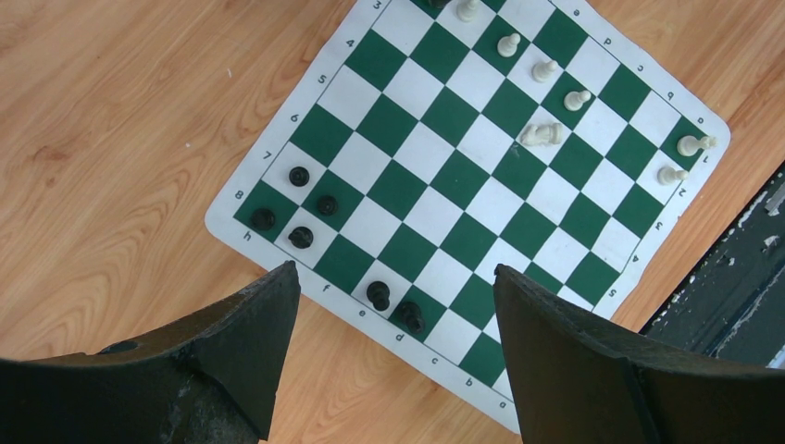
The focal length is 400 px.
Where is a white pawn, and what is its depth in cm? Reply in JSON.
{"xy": [508, 43], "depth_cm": 32.2}
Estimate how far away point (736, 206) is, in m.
0.367
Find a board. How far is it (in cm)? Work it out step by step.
Location: (407, 111)
Edge pixels: (314, 61), (637, 280)
Span in pixels = √((637 − 314)² + (280 − 61)²) = 390 px
Physical span ≈ 33.4 cm
Distance = focal length × physical span / span in pixels = 400 × 33.4 / 390 = 34.3 cm
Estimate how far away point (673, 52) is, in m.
0.350
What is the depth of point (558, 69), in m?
0.338
